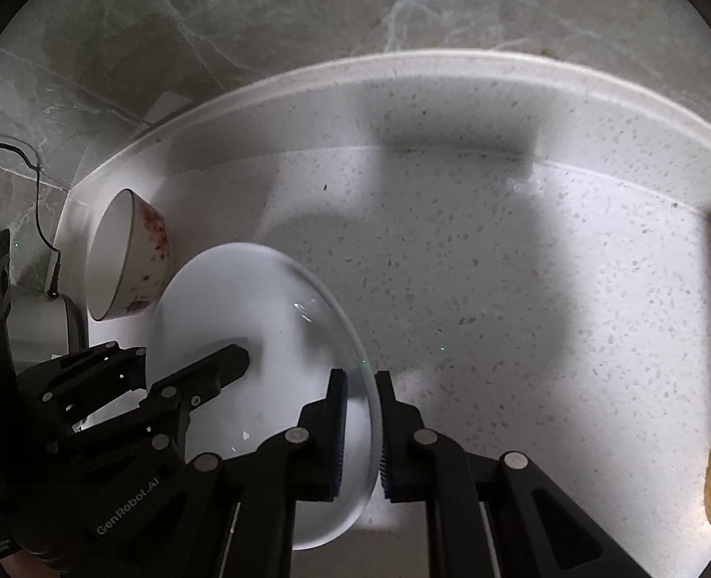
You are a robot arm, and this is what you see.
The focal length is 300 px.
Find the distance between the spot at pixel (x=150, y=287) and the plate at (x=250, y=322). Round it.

5 inches.

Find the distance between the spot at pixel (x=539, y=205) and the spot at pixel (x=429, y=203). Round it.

2 inches.

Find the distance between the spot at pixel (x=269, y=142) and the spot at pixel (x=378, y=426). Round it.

7 inches.

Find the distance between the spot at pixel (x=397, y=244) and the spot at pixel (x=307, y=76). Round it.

4 inches.

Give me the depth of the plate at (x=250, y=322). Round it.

6 inches.

